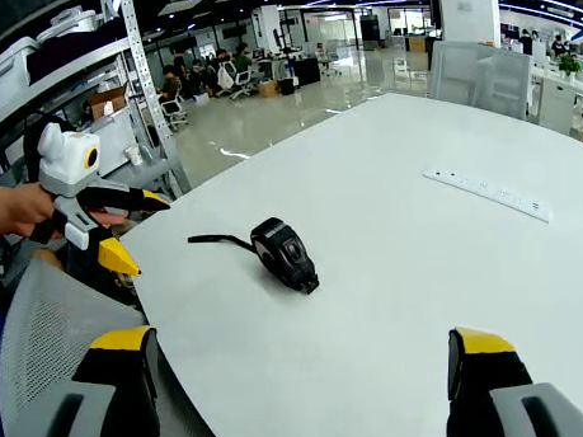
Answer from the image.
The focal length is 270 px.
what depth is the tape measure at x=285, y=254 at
Estimated at 34.4 centimetres.
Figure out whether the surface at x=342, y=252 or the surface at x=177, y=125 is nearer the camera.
The surface at x=342, y=252, by the look of it.
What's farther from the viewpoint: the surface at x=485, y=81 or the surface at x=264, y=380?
The surface at x=485, y=81 is more distant.
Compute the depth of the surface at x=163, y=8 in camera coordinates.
That's 383.9 centimetres.
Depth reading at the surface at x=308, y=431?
Estimated at 21.4 centimetres.
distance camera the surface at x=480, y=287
The camera is 29.3 centimetres from the surface at x=480, y=287.
